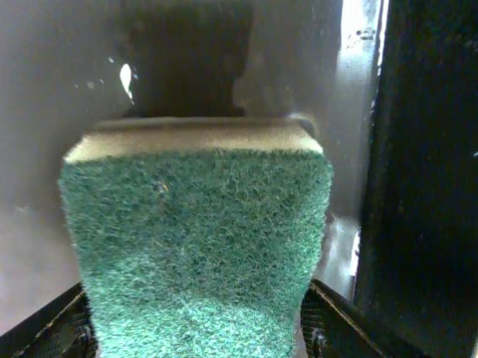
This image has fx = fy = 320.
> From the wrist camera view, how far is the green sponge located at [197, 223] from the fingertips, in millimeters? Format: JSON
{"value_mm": 34}
